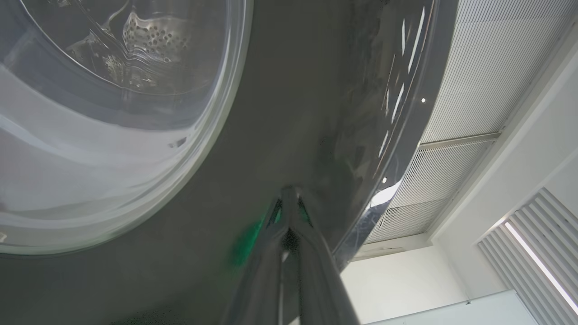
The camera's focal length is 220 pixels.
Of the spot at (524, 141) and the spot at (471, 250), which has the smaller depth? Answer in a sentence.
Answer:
Between the spot at (524, 141) and the spot at (471, 250), the one closer to the camera is the spot at (524, 141).
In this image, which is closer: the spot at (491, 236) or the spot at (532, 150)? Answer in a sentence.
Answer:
When the spot at (491, 236) and the spot at (532, 150) are compared by distance to the camera, the closer is the spot at (532, 150).
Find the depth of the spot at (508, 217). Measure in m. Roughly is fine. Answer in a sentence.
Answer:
The distance between the lens and the spot at (508, 217) is 1.9 m.
